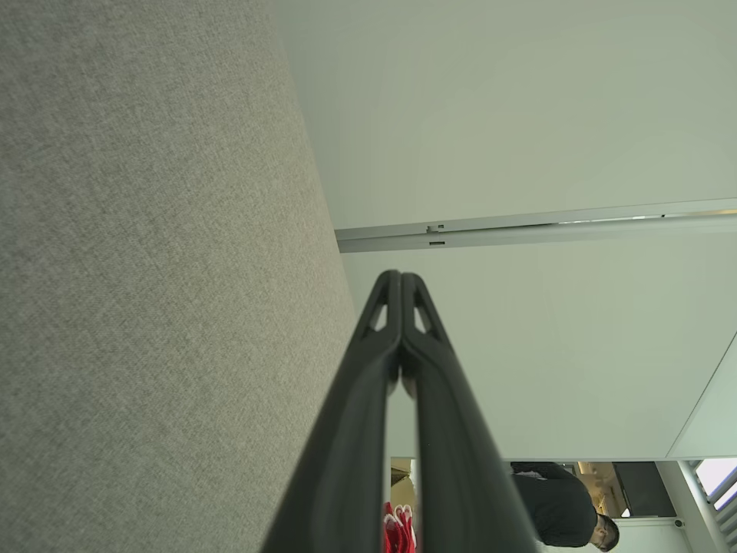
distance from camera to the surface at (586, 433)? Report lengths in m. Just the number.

1.079

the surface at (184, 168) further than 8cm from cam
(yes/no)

Yes.

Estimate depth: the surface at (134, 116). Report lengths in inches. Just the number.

6.3

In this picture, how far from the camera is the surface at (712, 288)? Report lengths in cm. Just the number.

70.4

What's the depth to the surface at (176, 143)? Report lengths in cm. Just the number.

18.4

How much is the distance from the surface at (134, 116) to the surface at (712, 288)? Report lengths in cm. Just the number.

96.0

